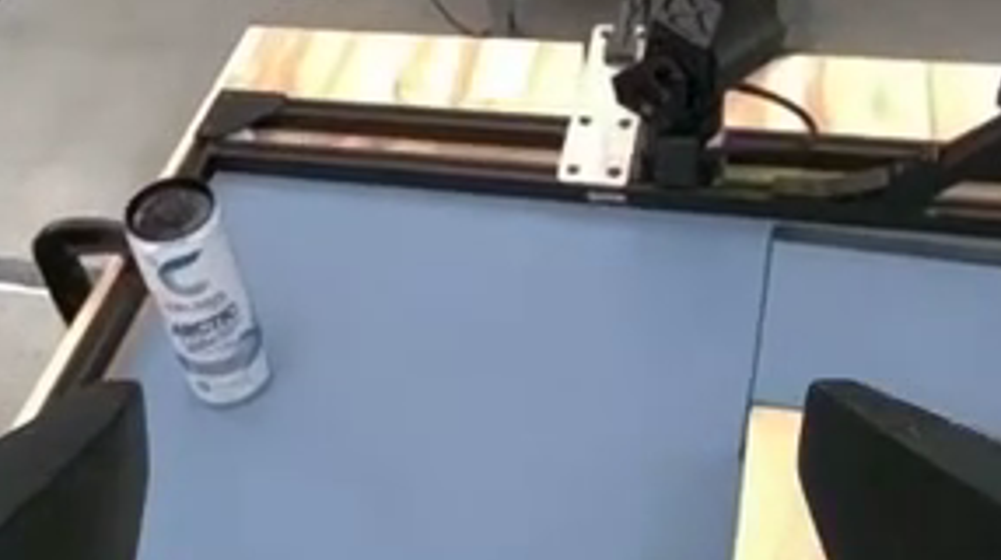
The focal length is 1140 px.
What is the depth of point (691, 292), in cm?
75.5
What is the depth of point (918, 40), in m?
2.144
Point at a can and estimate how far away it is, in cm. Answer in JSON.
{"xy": [176, 239], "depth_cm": 64.4}
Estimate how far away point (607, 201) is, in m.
0.817
